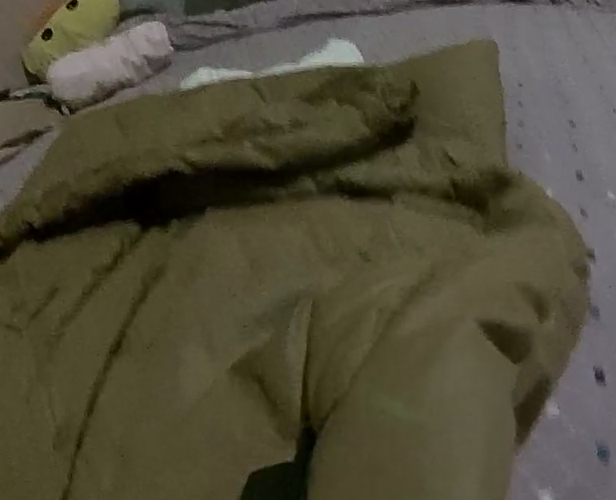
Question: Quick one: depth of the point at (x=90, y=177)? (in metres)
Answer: 0.388 m

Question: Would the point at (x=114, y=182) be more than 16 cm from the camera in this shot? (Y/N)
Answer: Y

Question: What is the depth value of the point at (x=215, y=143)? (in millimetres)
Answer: 362 mm

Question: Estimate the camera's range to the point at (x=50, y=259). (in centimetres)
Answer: 38.6 cm

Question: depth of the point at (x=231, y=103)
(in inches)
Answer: 15.9 in

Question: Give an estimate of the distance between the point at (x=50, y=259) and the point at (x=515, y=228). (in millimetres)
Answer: 363 mm

